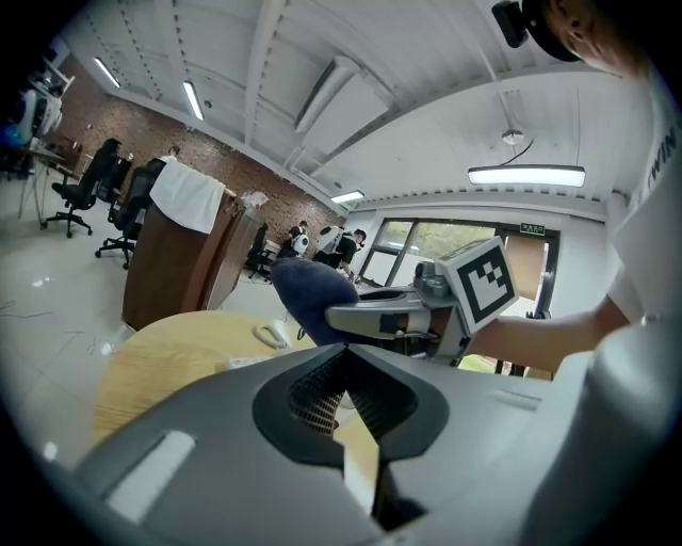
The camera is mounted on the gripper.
The distance between the lens and the spot at [311, 188] is four hundred ten centimetres.
Out of the spot at [227, 229] and the spot at [347, 292], the one further from the camera is the spot at [227, 229].
distance from the spot at [307, 271] to the spot at [461, 205] is roughly two hundred ninety-five centimetres
In the depth comparison of the spot at [275, 214] and the spot at [427, 244], the closer one is the spot at [427, 244].
The range from the camera to the spot at [461, 205] is two hundred fourteen centimetres.
